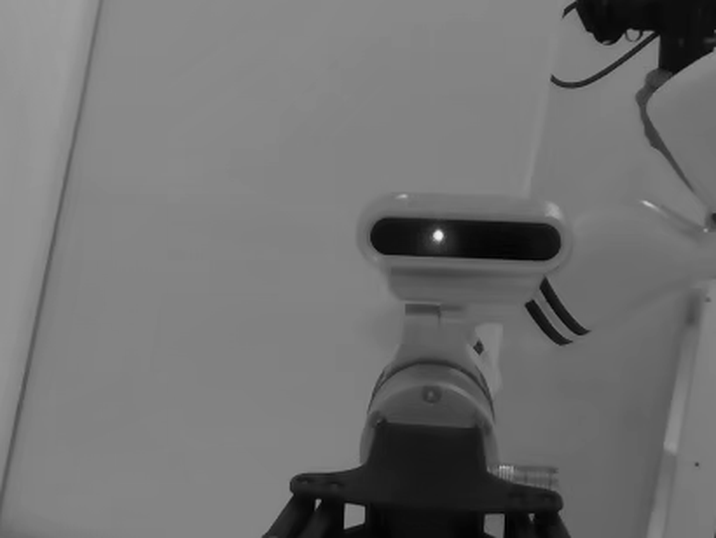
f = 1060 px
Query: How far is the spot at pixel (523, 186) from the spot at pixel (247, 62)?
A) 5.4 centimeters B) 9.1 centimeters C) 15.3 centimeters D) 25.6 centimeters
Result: D) 25.6 centimeters
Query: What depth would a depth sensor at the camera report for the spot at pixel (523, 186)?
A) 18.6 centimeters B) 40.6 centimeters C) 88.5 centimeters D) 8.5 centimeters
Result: C) 88.5 centimeters
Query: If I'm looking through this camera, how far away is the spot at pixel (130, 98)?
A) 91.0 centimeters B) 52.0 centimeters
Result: A) 91.0 centimeters
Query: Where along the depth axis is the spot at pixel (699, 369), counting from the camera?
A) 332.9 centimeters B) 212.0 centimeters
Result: B) 212.0 centimeters
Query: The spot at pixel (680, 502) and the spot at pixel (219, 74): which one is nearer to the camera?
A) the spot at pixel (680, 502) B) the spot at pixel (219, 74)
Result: B) the spot at pixel (219, 74)
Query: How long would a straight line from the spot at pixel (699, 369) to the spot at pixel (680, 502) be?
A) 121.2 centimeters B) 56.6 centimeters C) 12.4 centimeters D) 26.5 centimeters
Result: D) 26.5 centimeters
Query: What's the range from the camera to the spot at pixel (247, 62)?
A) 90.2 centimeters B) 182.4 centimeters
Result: A) 90.2 centimeters
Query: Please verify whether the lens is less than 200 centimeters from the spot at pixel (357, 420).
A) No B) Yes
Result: B) Yes
